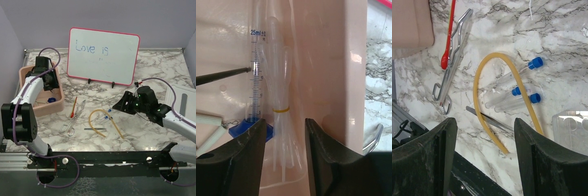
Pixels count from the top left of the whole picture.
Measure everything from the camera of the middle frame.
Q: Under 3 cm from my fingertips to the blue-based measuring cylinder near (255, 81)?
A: no
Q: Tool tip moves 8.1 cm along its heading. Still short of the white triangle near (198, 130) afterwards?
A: no
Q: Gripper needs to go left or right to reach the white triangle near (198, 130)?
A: Looks like left.
